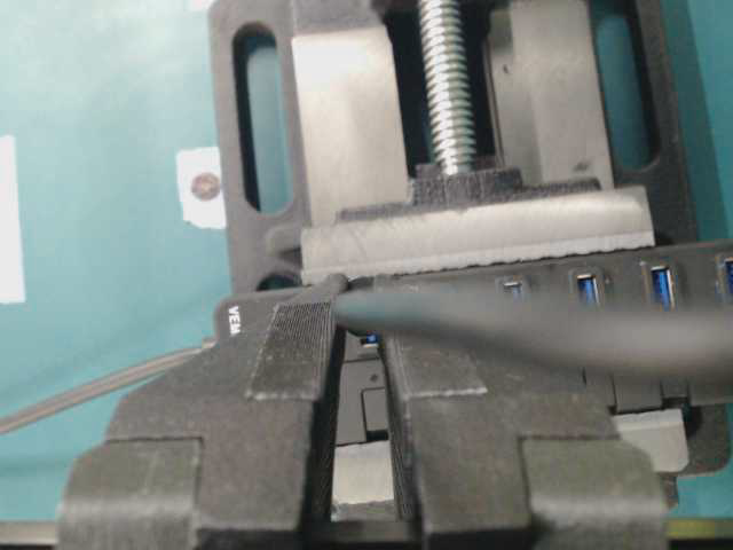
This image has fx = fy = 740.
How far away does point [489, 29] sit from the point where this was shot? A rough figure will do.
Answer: 10 inches
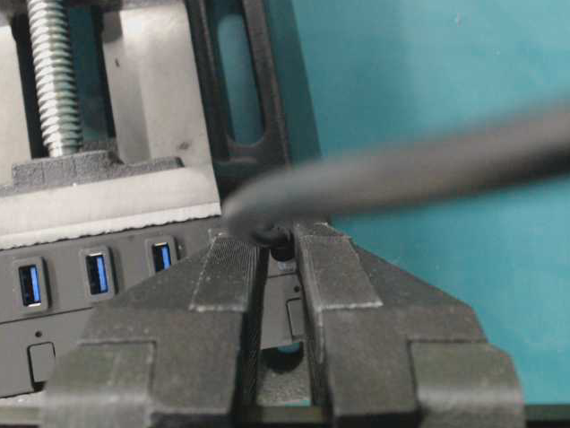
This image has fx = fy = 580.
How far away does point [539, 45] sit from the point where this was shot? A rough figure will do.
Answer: 10 inches
